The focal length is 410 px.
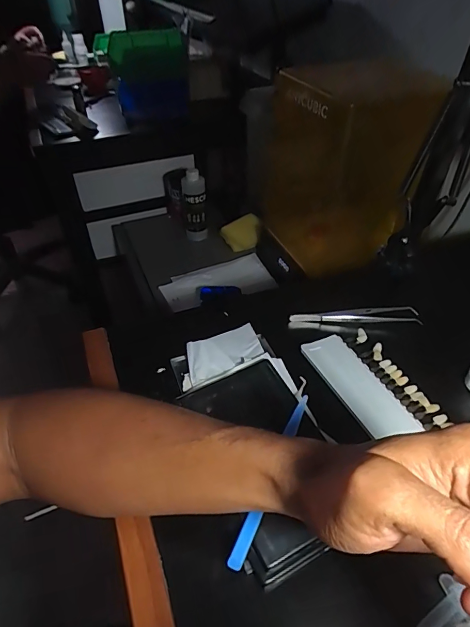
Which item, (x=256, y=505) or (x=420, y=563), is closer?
(x=256, y=505)

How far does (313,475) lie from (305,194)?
3.188 feet

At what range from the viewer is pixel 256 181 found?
1.041 meters

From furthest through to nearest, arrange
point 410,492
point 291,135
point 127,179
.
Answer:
1. point 127,179
2. point 291,135
3. point 410,492

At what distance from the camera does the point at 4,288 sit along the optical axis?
1.816m

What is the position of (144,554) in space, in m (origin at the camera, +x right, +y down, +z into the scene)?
(-0.062, 0.166, 0.282)

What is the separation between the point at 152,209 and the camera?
111.2cm

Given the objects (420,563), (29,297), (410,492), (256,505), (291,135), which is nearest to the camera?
(410,492)

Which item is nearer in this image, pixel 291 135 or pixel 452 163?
pixel 452 163

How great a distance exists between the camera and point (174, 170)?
106.0 centimetres

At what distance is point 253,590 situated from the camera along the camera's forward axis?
0.273m

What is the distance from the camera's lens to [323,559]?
0.917 feet

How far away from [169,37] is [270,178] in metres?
0.373

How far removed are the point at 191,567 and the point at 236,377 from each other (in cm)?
15.4

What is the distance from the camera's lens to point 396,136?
35.51 inches

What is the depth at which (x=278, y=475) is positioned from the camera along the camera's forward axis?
218mm

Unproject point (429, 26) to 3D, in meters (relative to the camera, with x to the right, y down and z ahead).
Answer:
(0.377, -0.556, 0.792)

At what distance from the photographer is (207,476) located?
241 millimetres

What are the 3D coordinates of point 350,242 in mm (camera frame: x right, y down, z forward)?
(213, -130, 750)

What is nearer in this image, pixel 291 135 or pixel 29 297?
pixel 291 135

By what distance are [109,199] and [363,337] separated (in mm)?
824

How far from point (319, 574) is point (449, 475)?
152 mm
